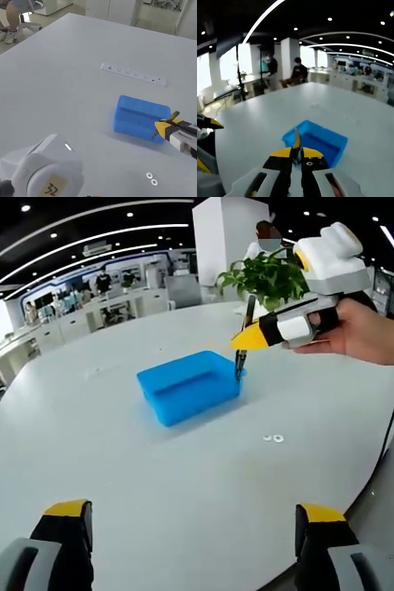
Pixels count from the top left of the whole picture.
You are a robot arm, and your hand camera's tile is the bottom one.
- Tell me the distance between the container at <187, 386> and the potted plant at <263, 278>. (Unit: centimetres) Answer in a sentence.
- The container at <187, 386> and the potted plant at <263, 278> sit about 50.7 cm from each other.
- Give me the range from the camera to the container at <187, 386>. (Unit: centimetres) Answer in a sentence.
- The z-distance from the camera to the container at <187, 386> is 40.6 cm.
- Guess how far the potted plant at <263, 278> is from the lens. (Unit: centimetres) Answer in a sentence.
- Looking through the camera, the potted plant at <263, 278> is about 58.6 cm away.
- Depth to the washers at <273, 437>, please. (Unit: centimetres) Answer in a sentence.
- The washers at <273, 437> lies at roughly 27.9 cm from the camera.
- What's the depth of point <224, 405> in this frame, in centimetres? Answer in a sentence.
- The estimated depth of point <224, 405> from the camera is 35.2 cm.
